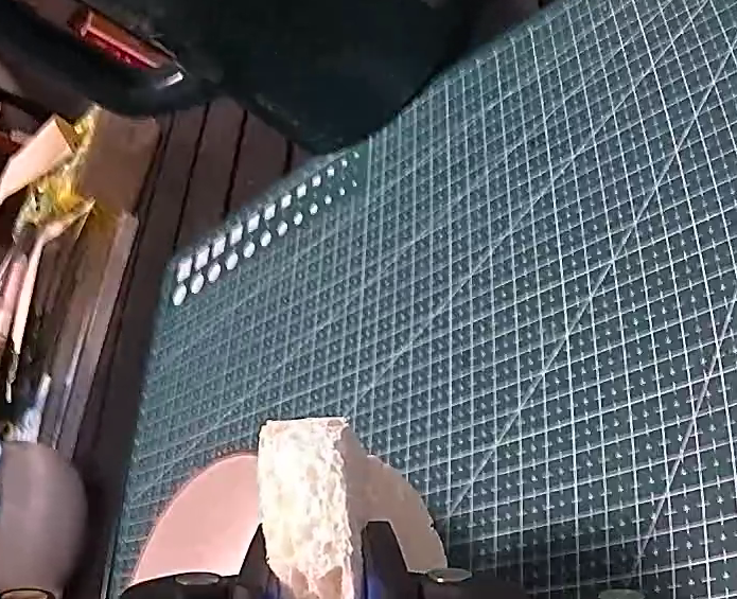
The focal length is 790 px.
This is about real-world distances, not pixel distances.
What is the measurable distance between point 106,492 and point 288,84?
0.265 m

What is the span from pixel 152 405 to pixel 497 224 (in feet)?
0.815

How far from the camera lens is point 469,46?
0.360m

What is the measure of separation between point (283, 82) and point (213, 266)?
13.1 cm

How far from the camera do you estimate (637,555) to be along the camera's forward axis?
0.194 metres

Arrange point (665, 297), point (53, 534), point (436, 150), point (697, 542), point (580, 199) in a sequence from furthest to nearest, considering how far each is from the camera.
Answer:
point (53, 534)
point (436, 150)
point (580, 199)
point (665, 297)
point (697, 542)

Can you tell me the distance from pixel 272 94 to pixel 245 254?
0.316ft

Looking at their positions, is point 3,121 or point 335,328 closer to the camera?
point 335,328

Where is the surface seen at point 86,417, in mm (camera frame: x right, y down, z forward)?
(-197, 81, 523)

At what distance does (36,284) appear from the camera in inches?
20.83

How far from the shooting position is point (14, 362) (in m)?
0.515

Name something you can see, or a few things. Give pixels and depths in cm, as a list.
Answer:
- bowl [210, 521]: 23.5 cm
- pale yellow sponge [314, 561]: 11.4 cm

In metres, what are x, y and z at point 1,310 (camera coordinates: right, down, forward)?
(-0.270, 0.005, 0.539)

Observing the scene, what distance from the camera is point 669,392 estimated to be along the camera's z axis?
0.208m

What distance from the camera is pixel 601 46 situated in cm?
28.6

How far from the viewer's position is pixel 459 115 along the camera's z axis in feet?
1.105

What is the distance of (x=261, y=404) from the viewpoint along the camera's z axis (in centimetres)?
36.1

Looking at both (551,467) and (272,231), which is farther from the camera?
(272,231)
